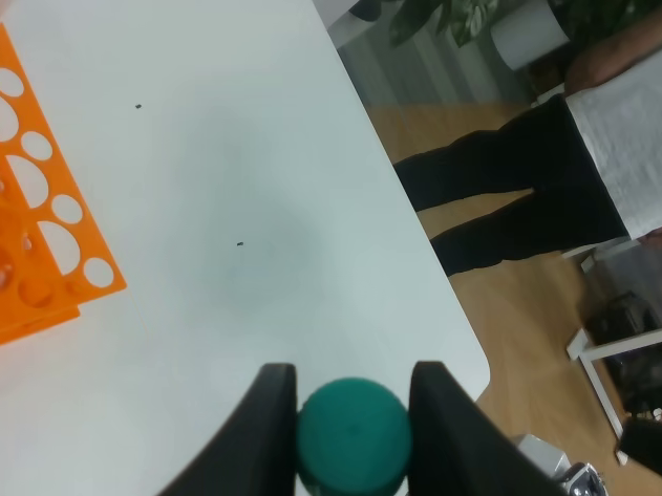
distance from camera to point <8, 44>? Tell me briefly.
Maybe 332 mm.
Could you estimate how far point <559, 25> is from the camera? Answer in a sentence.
The camera is 3605 mm from point <559, 25>.
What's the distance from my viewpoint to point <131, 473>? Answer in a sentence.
That's 359 mm.
